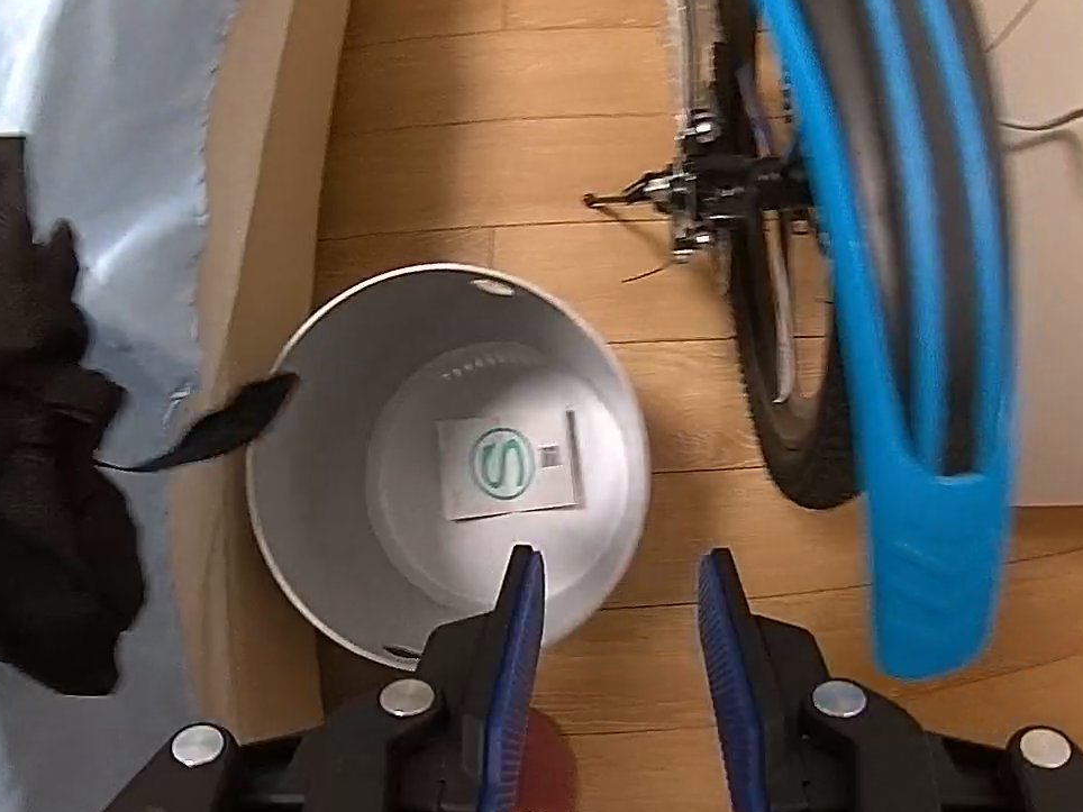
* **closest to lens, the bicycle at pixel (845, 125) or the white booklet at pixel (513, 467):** bicycle
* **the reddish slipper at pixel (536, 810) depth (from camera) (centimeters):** 54.7
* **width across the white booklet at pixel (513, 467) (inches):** 4.6
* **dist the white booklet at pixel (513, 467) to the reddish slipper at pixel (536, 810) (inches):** 12.5
